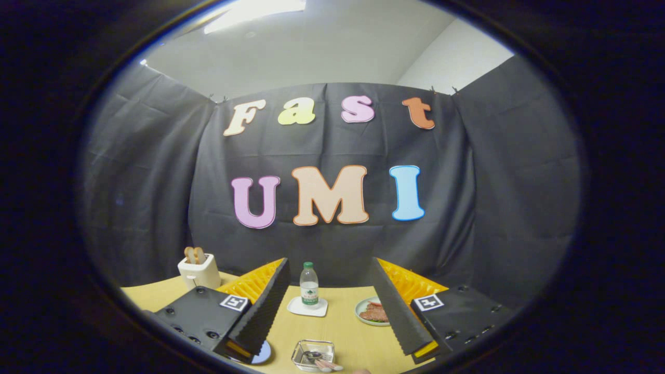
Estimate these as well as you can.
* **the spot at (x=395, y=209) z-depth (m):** 0.761
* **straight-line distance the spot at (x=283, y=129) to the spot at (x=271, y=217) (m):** 0.559
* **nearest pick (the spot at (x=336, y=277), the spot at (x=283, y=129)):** spot at (x=336, y=277)
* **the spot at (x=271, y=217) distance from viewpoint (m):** 0.774
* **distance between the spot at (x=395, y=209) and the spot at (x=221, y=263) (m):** 1.006
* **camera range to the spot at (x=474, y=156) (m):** 0.726
